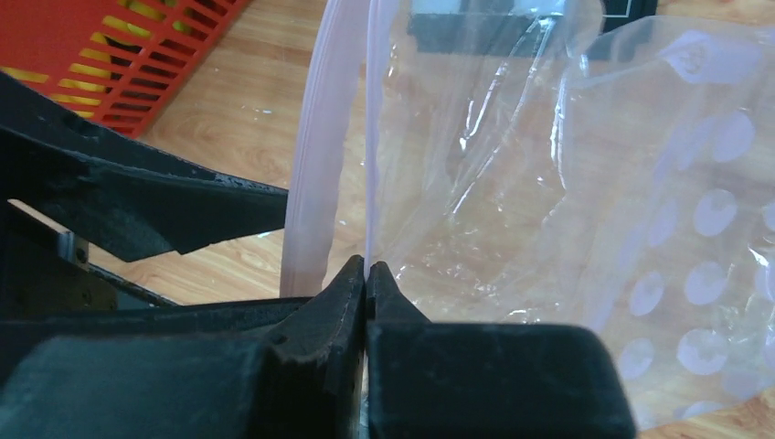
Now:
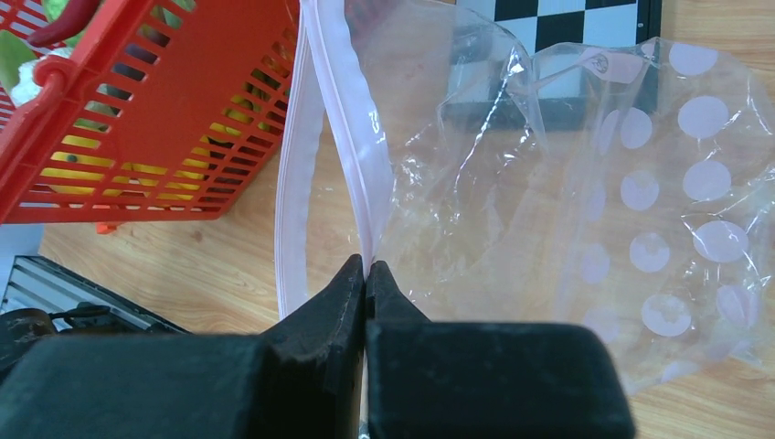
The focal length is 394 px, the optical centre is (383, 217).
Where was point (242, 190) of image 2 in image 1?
[162, 108]
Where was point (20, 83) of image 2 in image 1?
out of view
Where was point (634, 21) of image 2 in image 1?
out of view
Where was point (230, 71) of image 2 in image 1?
out of view
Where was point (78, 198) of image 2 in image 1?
out of view
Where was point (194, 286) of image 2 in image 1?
hidden
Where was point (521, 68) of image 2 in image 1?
out of view
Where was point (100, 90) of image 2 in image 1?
out of view
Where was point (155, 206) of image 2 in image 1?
hidden
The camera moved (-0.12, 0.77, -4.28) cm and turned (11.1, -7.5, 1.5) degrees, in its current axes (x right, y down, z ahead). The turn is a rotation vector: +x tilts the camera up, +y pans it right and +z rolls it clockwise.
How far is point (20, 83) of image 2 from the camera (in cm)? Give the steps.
Same point in image 1: out of view, so can't triangulate
Estimated depth ≈ 38.5 cm
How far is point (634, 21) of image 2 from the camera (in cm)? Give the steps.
Same point in image 1: out of view, so can't triangulate
Estimated depth ≈ 29.5 cm
